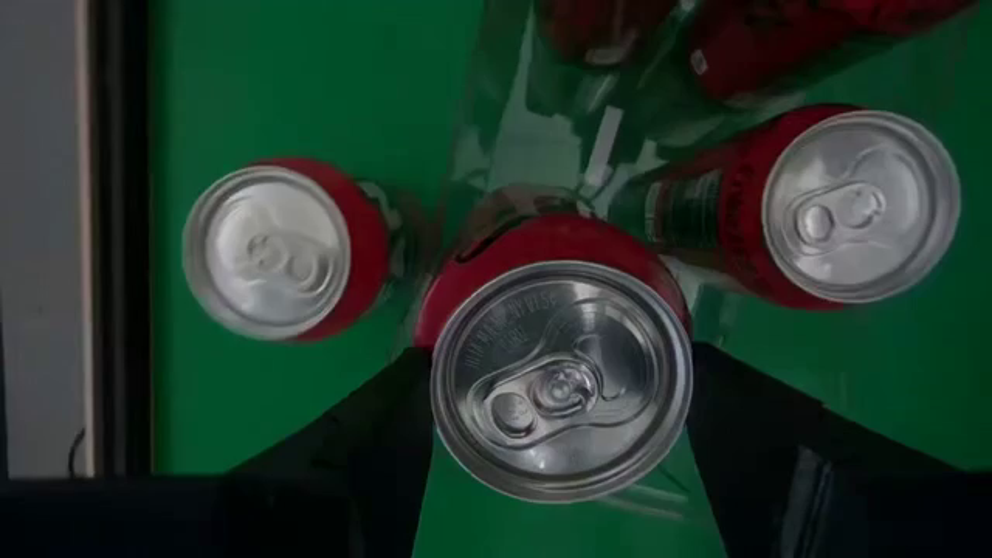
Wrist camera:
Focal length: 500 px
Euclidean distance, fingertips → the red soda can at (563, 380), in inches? 0.5 in
